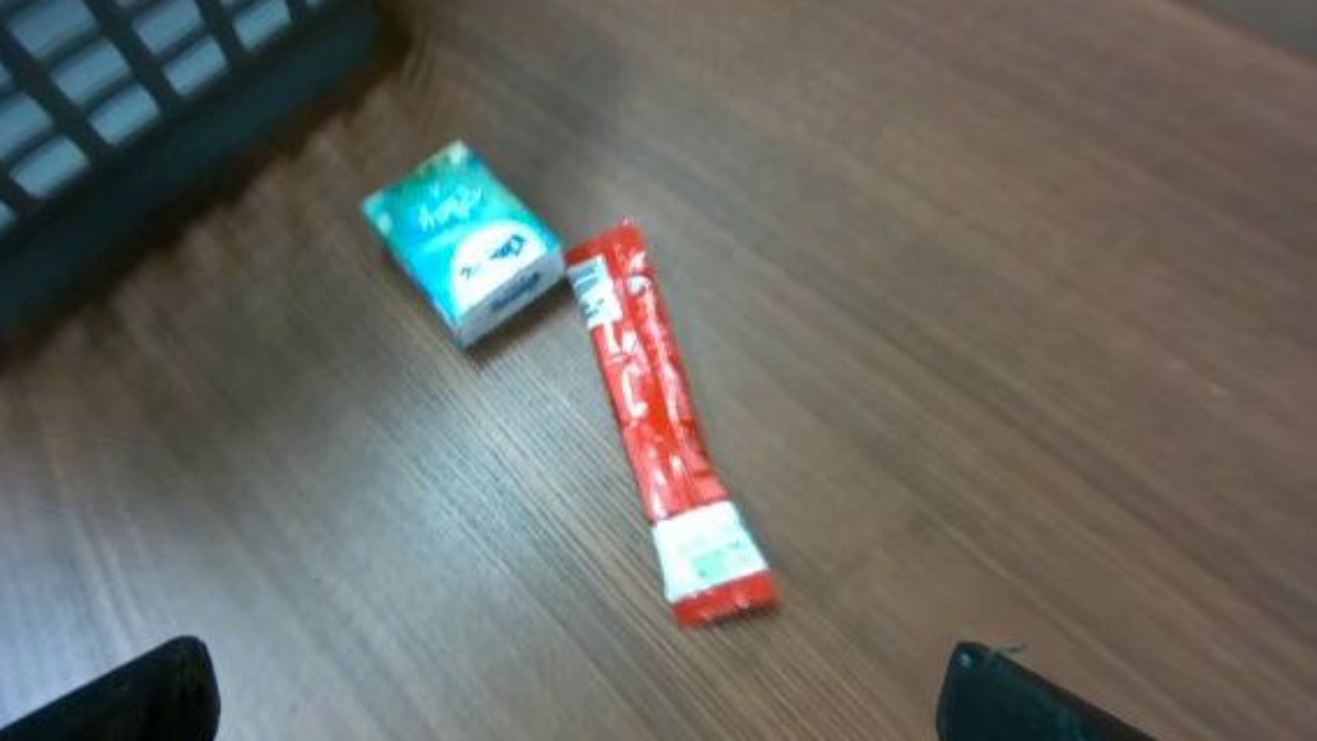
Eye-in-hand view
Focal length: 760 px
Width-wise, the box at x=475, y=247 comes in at 51 millimeters.
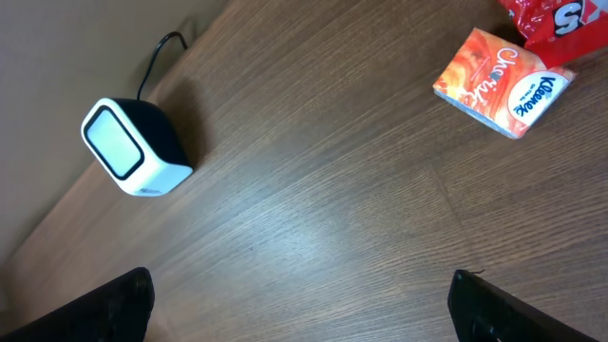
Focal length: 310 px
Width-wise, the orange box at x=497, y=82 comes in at 71 millimeters.
